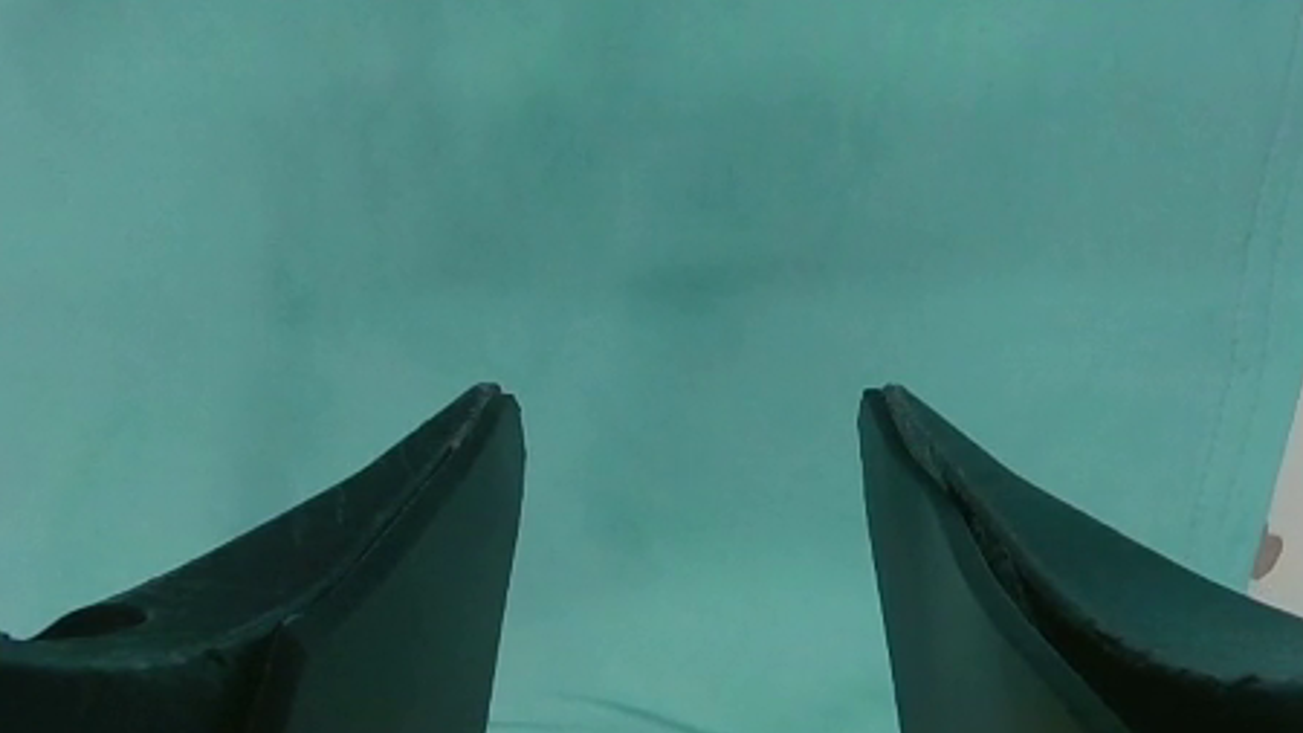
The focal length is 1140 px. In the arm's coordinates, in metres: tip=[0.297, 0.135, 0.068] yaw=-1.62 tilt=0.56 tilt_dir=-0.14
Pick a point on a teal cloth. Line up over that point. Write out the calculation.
Teal cloth: pixel (690, 4)
Spot straight below the gripper: (671, 271)
Offset right in the picture ~ 0.003 m
Offset up in the picture ~ 0.047 m
Picture right, in the arm's axes = (cos(yaw), sin(yaw)) = (cos(-1.62), sin(-1.62)) = (-0.049, -0.999)
Picture up, in the arm's axes = (-sin(yaw), cos(yaw)) = (0.999, -0.049)
Move = offset right * picture right + offset up * picture up = 0.003 * (-0.049, -0.999) + 0.047 * (0.999, -0.049) = (0.047, -0.005) m
Goal = tip + move = (0.297, 0.135) + (0.047, -0.005) = (0.344, 0.130) m
Length of the move = sqrt(0.047**2 + (-0.005)**2) = 0.047 m
Lined up to begin with (within 0.02 m)? 0.047 >= 0.02, so no
